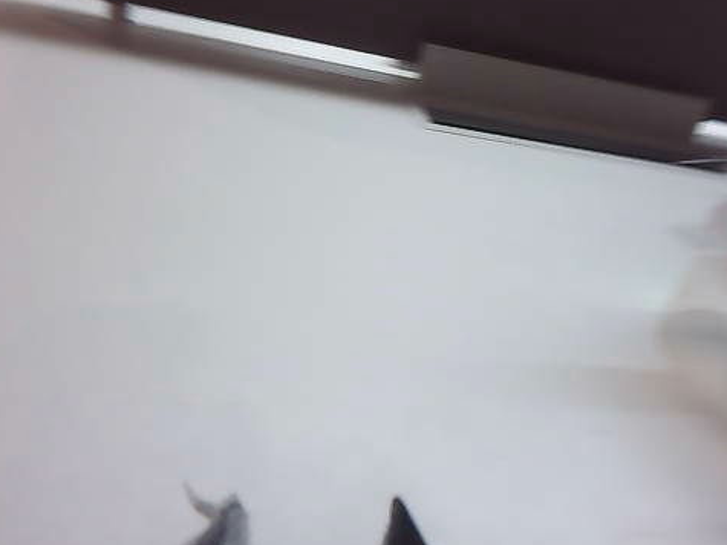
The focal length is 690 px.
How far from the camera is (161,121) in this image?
21.40 inches

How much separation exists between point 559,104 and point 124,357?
61.8 cm

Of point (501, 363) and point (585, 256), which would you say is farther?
point (585, 256)

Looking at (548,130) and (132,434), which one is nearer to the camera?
(132,434)

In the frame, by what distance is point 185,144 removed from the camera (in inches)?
20.45

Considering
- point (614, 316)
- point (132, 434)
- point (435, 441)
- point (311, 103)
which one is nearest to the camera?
point (132, 434)

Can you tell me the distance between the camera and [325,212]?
48.5 centimetres

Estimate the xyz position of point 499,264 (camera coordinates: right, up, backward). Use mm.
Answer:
(95, 6, -483)

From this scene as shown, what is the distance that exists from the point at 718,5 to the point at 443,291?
1.916 feet

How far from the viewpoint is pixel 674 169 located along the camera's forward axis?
0.756 meters

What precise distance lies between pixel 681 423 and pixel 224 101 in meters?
0.440

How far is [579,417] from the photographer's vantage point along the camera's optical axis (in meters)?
0.362

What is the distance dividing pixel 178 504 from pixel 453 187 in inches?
14.73

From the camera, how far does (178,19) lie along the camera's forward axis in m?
0.737

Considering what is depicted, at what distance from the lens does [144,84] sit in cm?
59.9

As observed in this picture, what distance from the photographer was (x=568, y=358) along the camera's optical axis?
1.320 ft

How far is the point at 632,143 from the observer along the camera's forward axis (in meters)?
0.795

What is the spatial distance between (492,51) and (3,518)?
26.44 inches

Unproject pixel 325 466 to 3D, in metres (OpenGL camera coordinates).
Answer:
(-0.016, -0.082, -0.298)

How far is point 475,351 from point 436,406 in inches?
2.25

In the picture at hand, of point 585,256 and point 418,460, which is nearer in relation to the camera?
point 418,460

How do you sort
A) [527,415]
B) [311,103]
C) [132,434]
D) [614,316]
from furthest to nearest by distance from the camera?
[311,103], [614,316], [527,415], [132,434]

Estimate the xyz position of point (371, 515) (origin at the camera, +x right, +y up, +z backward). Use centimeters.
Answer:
(0.3, -9.7, -28.3)
